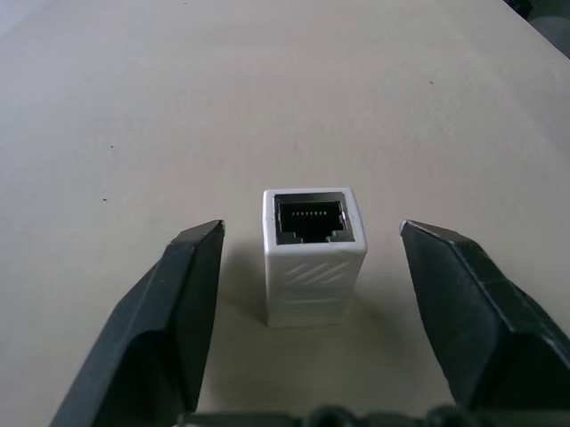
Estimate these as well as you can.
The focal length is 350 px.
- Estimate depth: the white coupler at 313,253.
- ~7.7 cm
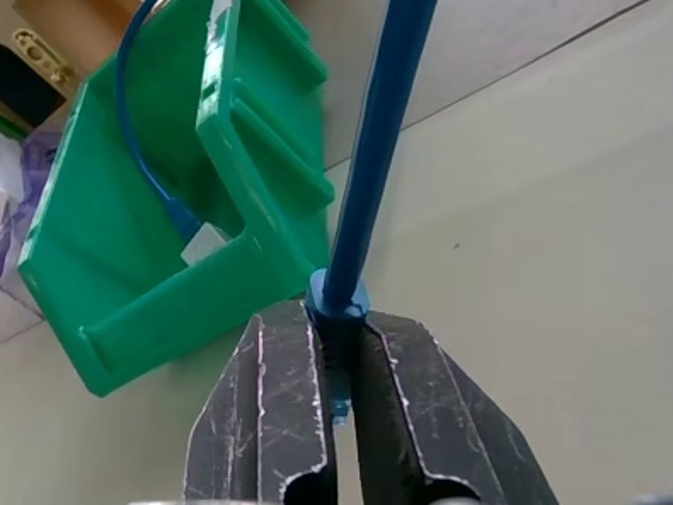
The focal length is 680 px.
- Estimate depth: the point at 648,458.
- ~15.6 cm
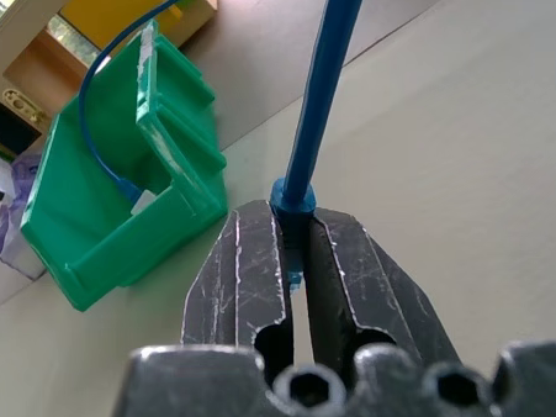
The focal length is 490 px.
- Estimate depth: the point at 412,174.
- ~22.5 cm
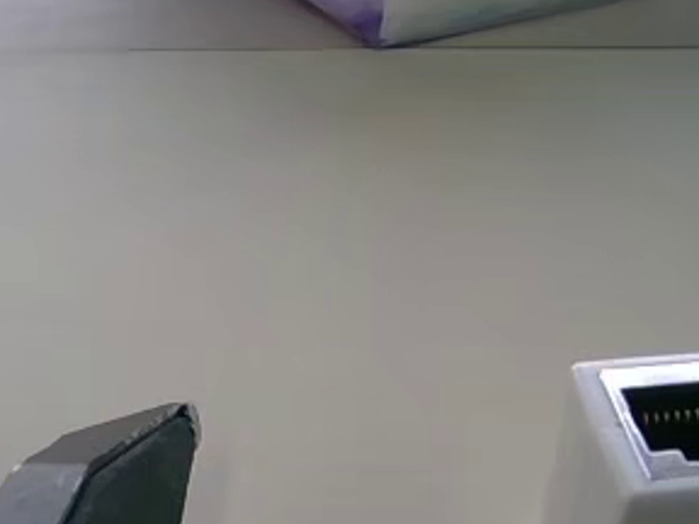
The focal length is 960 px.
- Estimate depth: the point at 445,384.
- ~13.0 cm
